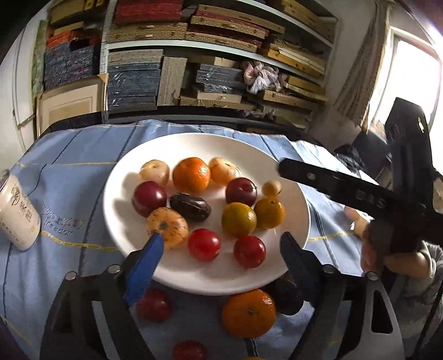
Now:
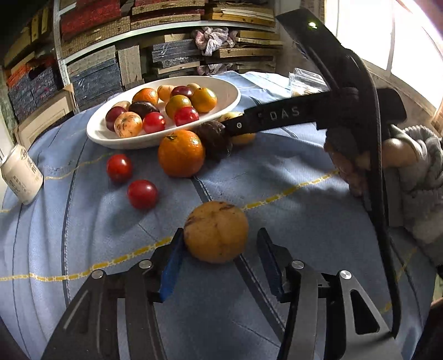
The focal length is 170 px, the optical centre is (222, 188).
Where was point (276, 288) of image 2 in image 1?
on the gripper
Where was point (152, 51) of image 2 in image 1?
[198, 69]
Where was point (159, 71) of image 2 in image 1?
[199, 94]
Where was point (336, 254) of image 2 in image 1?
out of view
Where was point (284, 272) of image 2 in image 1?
on the gripper
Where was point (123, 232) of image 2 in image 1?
out of view
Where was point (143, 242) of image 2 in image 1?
out of view
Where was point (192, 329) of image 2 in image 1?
out of view
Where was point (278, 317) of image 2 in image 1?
out of view
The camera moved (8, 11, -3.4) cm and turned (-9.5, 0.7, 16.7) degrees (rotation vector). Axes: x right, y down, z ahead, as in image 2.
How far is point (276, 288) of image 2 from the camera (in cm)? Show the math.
In image 1: it moves with the camera, so can't triangulate
Depth by eye ~ 6.9 cm
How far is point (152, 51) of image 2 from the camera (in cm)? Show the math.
In image 1: (198, 69)
Lens distortion: too large to triangulate
Depth by eye ~ 86.5 cm
